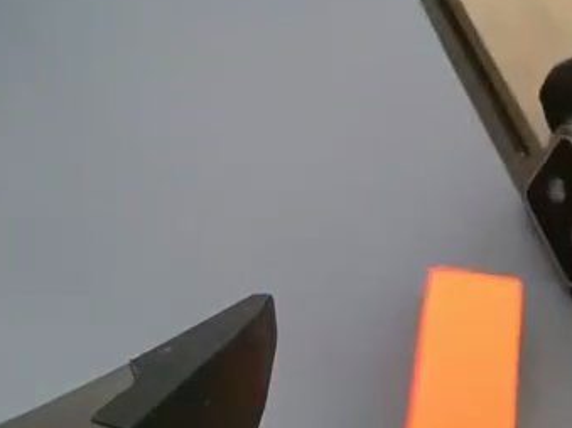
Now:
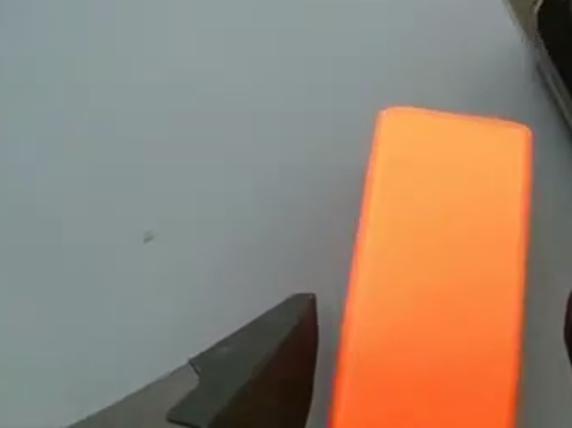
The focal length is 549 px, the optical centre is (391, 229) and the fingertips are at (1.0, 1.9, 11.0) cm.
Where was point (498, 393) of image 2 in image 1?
out of view
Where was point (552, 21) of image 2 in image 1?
[536, 196]
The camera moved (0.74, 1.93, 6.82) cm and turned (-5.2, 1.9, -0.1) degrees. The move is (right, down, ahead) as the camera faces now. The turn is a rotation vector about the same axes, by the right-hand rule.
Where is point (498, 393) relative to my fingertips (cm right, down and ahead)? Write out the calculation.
In image 1: out of view, so can't triangulate
Depth by eye ≈ 9.0 cm
Right of the camera = (x - centre x) * depth / focal length = (498 - 391) * 9.0 / 549 = 1.8 cm
Down from the camera = (y - centre y) * depth / focal length = (393 - 229) * 9.0 / 549 = 2.7 cm
Offset = (right, down, depth) - fingertips = (1.8, 2.7, 9.0) - (1.0, 1.9, 11.0) = (0.8, 0.8, -2.0) cm
Between the fingers? yes
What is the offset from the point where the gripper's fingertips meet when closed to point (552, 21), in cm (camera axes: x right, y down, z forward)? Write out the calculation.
In image 1: (536, 196)
Lens distortion: small
Without the rotation = (536, 196) rotated by (5.2, -1.9, 0.1) degrees = (518, 146)
Shift in y = 146 - 21 = 125 px
Pixels from centre = 146 - 229 = -83 px
Depth = (focal length * move down - pixels from centre * move ahead) / shift = (549 * 1.93 - (-83) * 6.82) / 125 = (1059.57 - (-566.06)) / 125 = 1625.63 / 125 = 13.0 cm
Right of the camera = (x - centre x) * depth / focal length = (552 - 391) * 13.0 / 549 = 3.8 cm
Down from the camera = (y - centre y) * depth / focal length = (21 - 229) * 13.0 / 549 = -4.9 cm
Offset = (right, down, depth) - fingertips = (3.8, -4.9, 13.0) - (1.0, 1.9, 11.0) = (2.8, -6.8, 2.0) cm
Between the fingers? no
